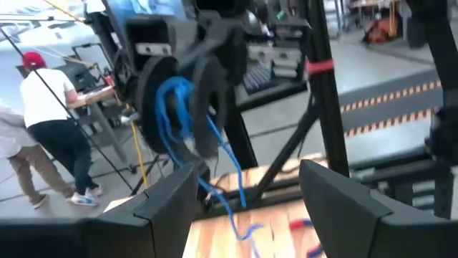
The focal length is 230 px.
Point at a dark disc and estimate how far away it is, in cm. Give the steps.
Pixel: (205, 95)
Edges: (207, 158), (210, 56)
Size in the image = √((210 − 207)² + (158 − 56)²) = 102 px
Physical size ≈ 7.5 cm
Distance from the camera = focal length × physical size / size in the image = 230 × 7.5 / 102 = 16.9 cm
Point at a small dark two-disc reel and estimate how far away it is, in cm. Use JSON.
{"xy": [161, 68], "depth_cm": 14.6}
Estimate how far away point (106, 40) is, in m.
0.87
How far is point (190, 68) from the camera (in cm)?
16.6
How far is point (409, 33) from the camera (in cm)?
361.7
